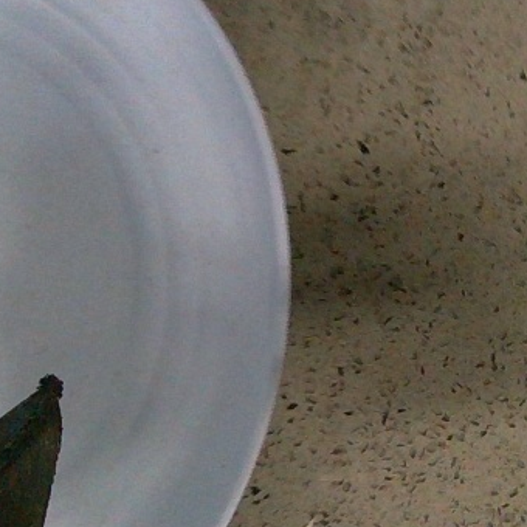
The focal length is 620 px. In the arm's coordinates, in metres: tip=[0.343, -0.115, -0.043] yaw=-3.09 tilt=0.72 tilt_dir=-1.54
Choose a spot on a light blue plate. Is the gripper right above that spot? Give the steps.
Light blue plate: pixel (0, 233)
Going straight down, the gripper lands at: (289, 402)
Gap right in the image: about -0.067 m
Gap up in the image: about 0.037 m
Image right, in the arm's axes = (cos(yaw), sin(yaw)) = (cos(-3.09), sin(-3.09)) = (-0.999, -0.052)
Image up, in the arm's axes = (-sin(yaw), cos(yaw)) = (0.052, -0.999)
Move = gap right * image right + gap up * image up = -0.067 * (-0.999, -0.052) + 0.037 * (0.052, -0.999) = (0.069, -0.033) m
Target = tip + move = (0.343, -0.115) + (0.069, -0.033) = (0.412, -0.148) m
Distance to move = sqrt(0.069^2 + (-0.033)^2) = 0.076 m
Lined up (within 0.02 m)? 0.076 >= 0.02, so no
